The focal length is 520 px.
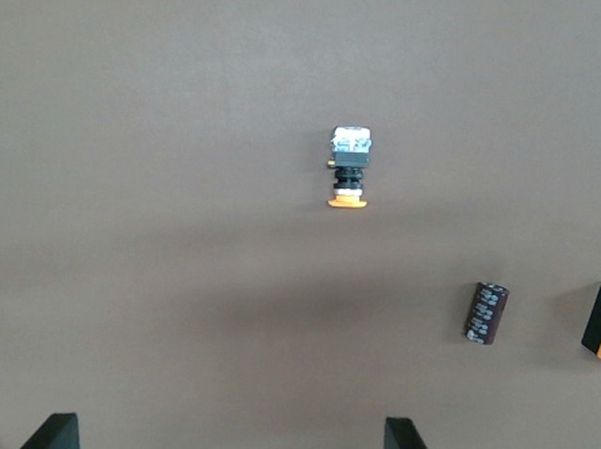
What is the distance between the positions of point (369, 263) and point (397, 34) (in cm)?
23.5

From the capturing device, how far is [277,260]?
565mm

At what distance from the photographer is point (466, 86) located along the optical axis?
53.7 cm

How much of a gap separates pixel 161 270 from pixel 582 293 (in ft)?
1.505

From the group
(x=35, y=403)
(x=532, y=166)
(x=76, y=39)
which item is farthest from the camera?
(x=35, y=403)

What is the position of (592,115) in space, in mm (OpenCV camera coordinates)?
(294, -110, 545)

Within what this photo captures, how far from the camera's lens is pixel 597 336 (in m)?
0.566

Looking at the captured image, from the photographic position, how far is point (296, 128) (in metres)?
0.541

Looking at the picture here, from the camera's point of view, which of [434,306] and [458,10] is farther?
[434,306]

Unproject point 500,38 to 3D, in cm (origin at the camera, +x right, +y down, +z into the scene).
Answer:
(19.6, -18.3, 53.0)

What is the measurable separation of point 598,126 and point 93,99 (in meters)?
0.517

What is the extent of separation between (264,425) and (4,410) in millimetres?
308

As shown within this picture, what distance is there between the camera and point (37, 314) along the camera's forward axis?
22.43 inches

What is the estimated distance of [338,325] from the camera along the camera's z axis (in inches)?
22.83

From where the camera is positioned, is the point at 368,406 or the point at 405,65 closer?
the point at 405,65

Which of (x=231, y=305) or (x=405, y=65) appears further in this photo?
(x=231, y=305)

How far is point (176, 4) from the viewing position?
51.6 centimetres

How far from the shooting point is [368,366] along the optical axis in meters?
0.589

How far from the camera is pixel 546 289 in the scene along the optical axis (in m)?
0.577

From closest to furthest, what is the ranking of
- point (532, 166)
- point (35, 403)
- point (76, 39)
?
point (76, 39)
point (532, 166)
point (35, 403)

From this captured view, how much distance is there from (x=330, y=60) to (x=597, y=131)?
0.924 feet

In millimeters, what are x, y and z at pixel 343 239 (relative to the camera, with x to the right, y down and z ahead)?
(46, 16, 563)

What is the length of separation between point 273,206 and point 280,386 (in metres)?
0.207
